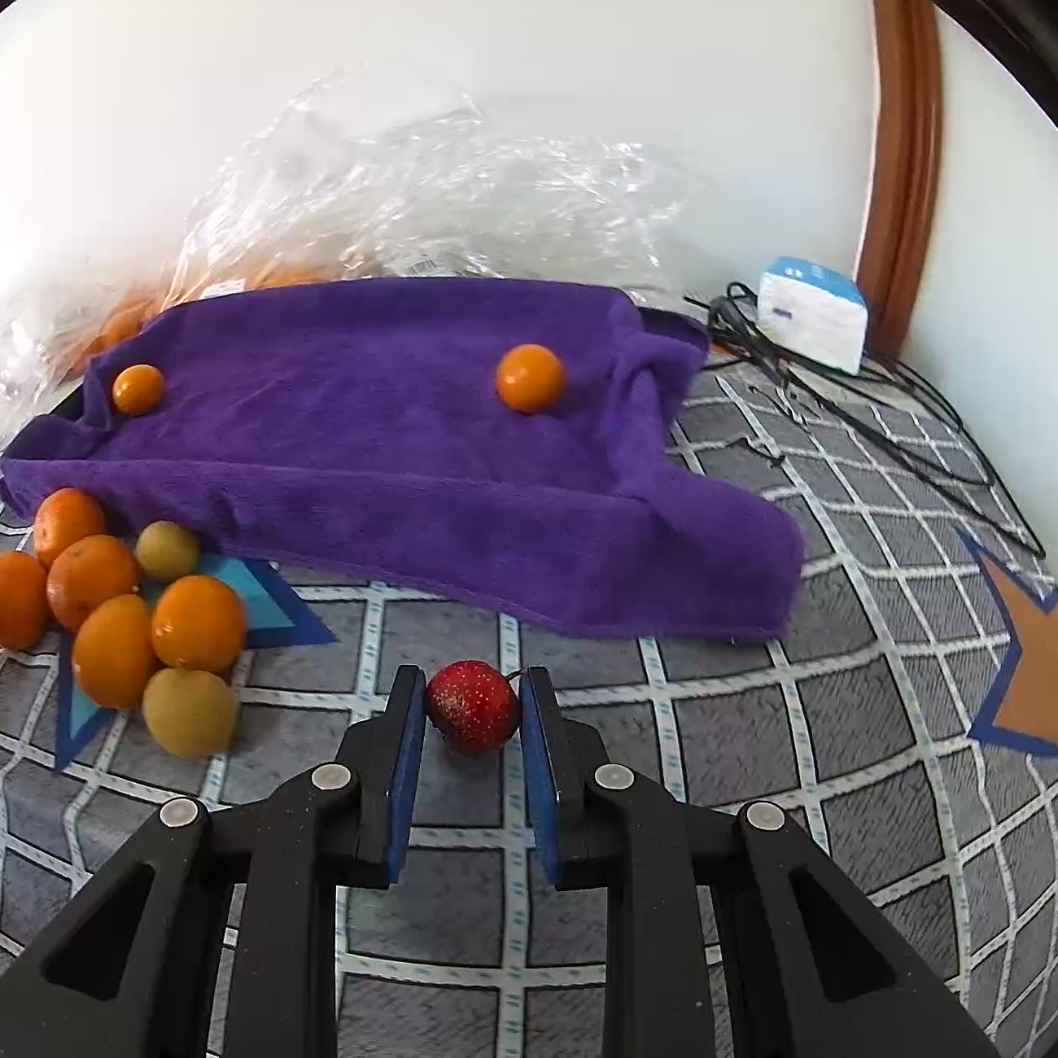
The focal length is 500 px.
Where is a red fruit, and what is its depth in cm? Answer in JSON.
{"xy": [473, 706], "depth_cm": 10.8}
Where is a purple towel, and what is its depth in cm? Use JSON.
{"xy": [329, 424], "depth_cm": 22.4}
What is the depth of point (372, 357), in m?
0.272
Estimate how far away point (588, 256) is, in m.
0.335
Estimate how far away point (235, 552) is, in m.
0.173
